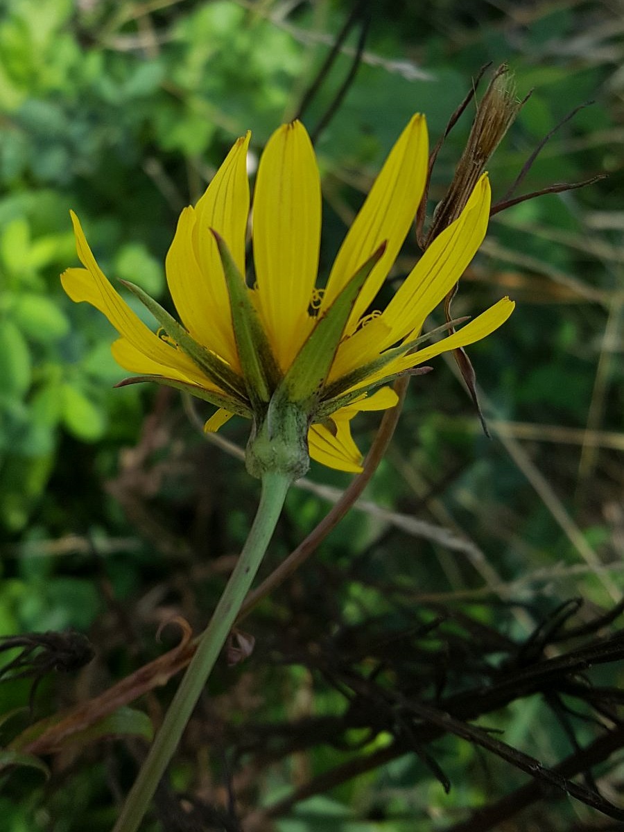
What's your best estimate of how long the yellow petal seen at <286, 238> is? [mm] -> About 26 millimetres.
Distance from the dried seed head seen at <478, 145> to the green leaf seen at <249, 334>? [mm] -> About 30 millimetres.
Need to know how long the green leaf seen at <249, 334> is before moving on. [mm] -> About 18 millimetres.
